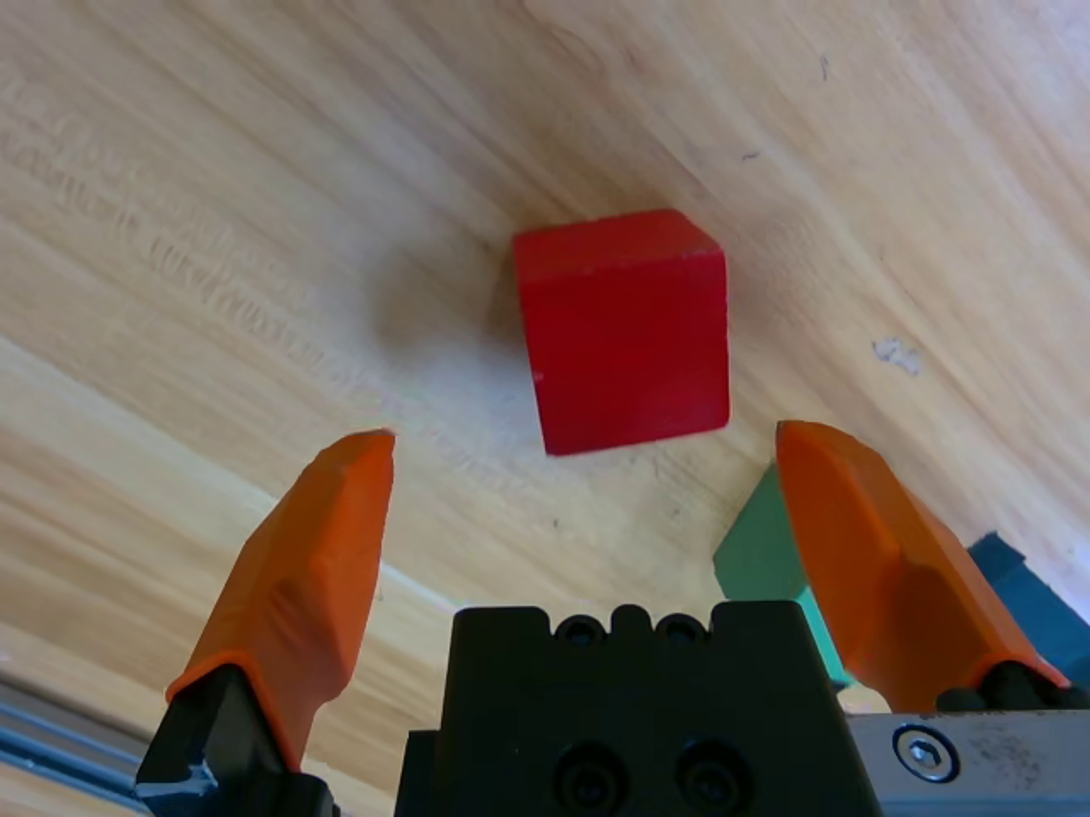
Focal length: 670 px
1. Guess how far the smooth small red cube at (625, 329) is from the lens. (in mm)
About 129 mm.
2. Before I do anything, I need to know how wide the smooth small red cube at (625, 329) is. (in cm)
About 3.9 cm.
